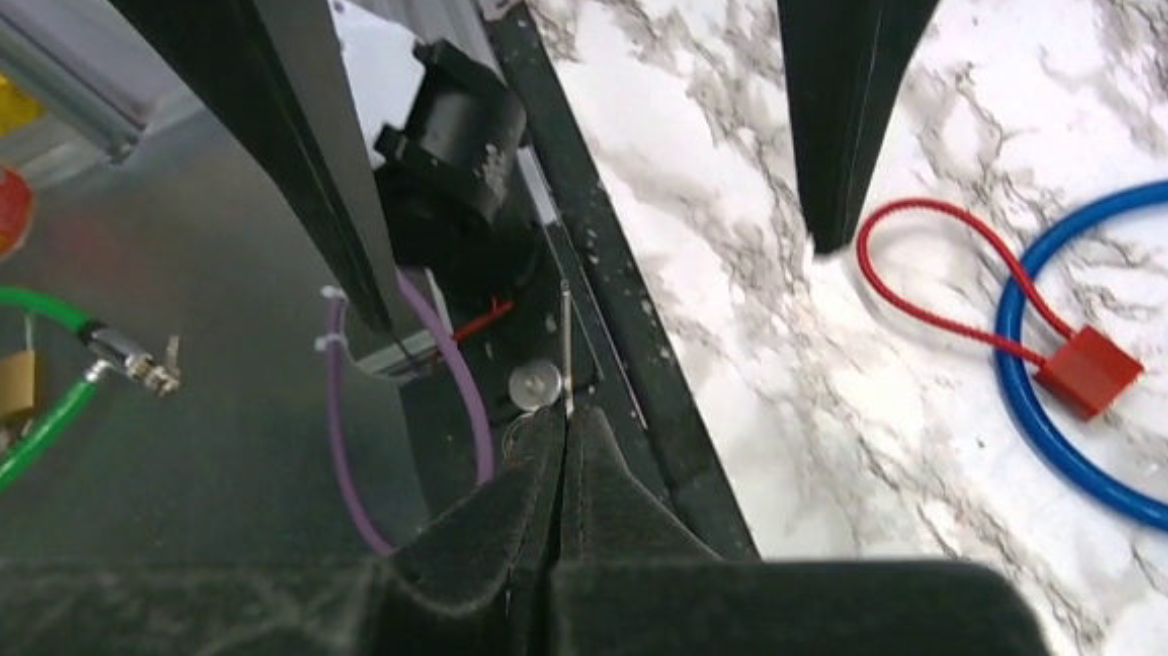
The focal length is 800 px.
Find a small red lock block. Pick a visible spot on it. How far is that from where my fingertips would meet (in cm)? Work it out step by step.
Where the fingertips would meet: pixel (572, 427), depth ~ 14.9 cm
Small red lock block: pixel (1088, 373), depth ~ 35.0 cm
Forward = object depth - fingertip depth = 35.0 - 14.9 = 20.1 cm
Right of the fingertips ~ 22.1 cm
Down from the fingertips ~ 0.3 cm
Straight-line distance = sqrt(forward**2 + right**2 + down**2) = sqrt(20.1**2 + 22.1**2 + 0.3**2) = 29.9 cm
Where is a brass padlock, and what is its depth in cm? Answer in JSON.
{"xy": [3, 399], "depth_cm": 51.9}
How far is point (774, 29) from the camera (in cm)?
50.0
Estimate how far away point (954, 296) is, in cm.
40.0
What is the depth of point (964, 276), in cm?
40.3
